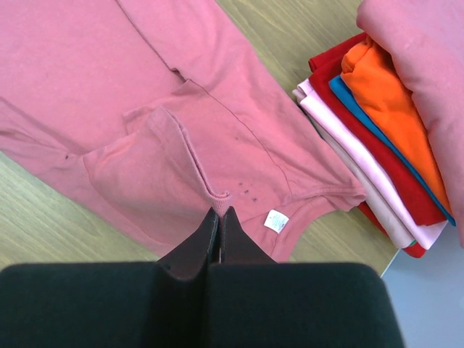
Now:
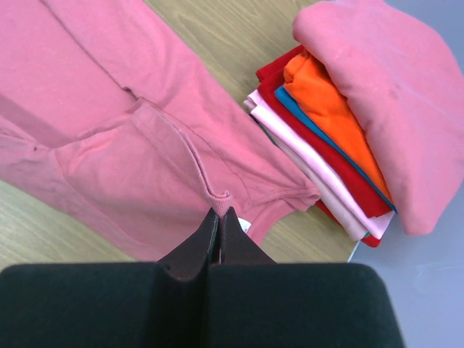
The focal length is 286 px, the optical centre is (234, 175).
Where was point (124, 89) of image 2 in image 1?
[172, 70]
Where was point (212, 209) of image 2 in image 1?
on the gripper
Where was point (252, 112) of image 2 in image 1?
[301, 102]
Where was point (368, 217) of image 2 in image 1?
[417, 224]
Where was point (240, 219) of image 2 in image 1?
[278, 213]
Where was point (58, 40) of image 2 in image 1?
[112, 18]
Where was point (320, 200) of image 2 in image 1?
[364, 201]
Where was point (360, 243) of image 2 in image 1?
[400, 252]
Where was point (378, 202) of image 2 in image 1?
[432, 210]
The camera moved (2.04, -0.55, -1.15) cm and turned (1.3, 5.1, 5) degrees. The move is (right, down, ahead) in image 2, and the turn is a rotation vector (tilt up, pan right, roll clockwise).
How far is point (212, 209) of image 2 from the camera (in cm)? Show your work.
In image 1: it moves with the camera, so can't triangulate
Depth by eye ≈ 14.1 cm
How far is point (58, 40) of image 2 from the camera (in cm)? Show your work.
In image 1: (112, 18)
Lens distortion: small
Without the rotation = (112, 18) rotated by (-1.3, -5.1, -5) degrees = (69, 32)
Disparity in x = 69 - 58 = 11 px
Pixels from centre = 69 - 234 = -165 px
Depth = (focal length × move right - pixels from centre × move ahead) / disparity = (286 × 2.04 - (-165) × (-1.15)) / 11 = (583.44 - 189.75) / 11 = 393.69 / 11 = 35.8 cm
